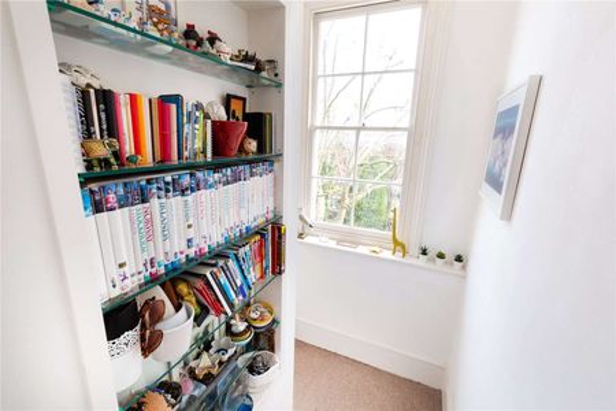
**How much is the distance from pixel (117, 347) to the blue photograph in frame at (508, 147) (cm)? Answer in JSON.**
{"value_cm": 140.9}

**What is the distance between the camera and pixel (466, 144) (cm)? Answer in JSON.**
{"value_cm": 178.8}

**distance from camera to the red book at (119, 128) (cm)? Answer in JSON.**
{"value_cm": 80.6}

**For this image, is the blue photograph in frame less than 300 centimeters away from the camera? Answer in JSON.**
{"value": true}

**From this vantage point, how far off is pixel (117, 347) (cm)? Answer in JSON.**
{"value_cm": 80.2}

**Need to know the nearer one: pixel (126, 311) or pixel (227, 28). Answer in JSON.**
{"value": "pixel (126, 311)"}

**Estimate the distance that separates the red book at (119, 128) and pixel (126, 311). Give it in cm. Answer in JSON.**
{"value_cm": 46.4}

